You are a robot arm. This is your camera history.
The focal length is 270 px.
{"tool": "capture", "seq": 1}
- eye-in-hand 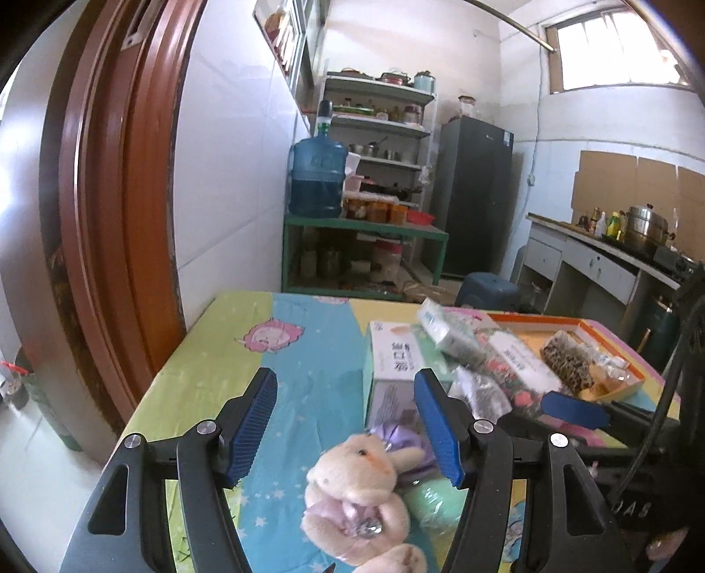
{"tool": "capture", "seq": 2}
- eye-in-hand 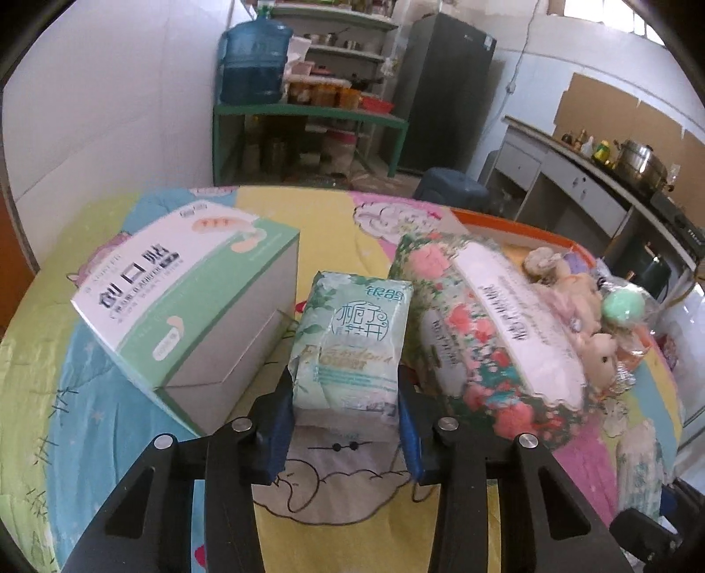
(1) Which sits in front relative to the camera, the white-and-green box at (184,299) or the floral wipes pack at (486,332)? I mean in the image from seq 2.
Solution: the white-and-green box
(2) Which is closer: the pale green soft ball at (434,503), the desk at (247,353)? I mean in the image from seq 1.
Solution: the pale green soft ball
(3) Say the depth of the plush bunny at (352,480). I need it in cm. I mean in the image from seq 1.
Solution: approximately 13.3 centimetres
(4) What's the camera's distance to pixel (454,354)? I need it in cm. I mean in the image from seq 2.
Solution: approximately 11.5 centimetres
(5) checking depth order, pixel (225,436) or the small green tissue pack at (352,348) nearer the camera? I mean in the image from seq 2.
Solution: pixel (225,436)
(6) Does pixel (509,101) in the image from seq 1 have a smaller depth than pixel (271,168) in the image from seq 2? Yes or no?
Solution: no
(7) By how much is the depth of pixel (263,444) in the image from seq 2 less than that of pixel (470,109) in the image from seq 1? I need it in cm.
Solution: 187.0 centimetres
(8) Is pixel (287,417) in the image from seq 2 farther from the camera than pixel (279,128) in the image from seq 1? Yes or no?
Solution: no
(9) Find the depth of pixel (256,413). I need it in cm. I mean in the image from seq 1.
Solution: approximately 8.7 centimetres
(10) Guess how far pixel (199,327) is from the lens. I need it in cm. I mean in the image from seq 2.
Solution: approximately 7.3 centimetres
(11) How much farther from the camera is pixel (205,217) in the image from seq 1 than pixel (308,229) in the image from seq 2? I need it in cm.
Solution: 14.2 centimetres
